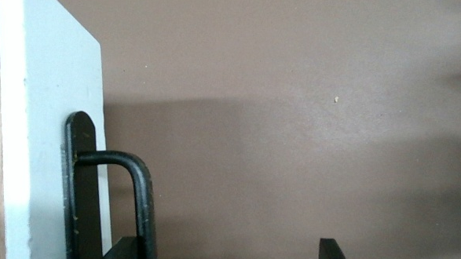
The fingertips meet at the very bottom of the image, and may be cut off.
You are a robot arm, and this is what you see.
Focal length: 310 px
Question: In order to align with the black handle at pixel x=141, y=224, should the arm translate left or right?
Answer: left

